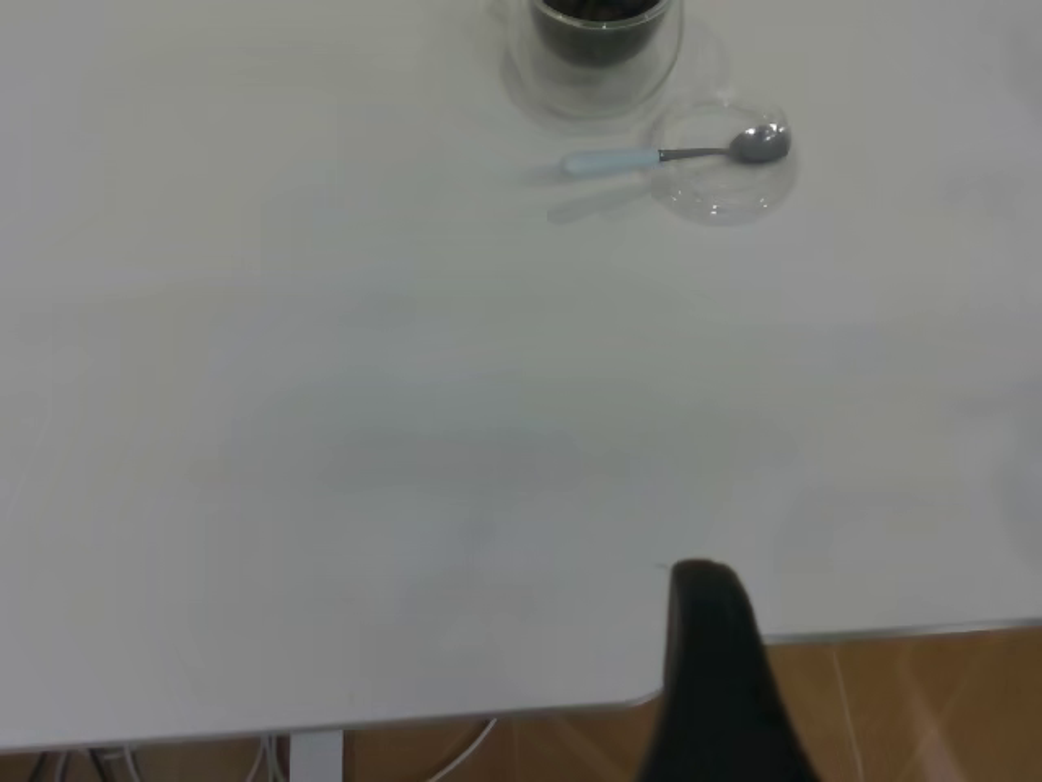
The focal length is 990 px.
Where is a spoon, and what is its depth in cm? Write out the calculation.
Pixel: (761, 145)
Endpoints: (566, 174), (790, 139)
Size in pixels = √((790 − 566)² + (174 − 139)²) = 227 px
True size ≈ 13.3 cm
Distance from the camera = focal length × true size ÷ size in pixels = 990 × 13.3 ÷ 227 = 58.0 cm
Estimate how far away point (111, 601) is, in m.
0.468
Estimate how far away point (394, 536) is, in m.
0.484
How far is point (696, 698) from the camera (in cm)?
9.3
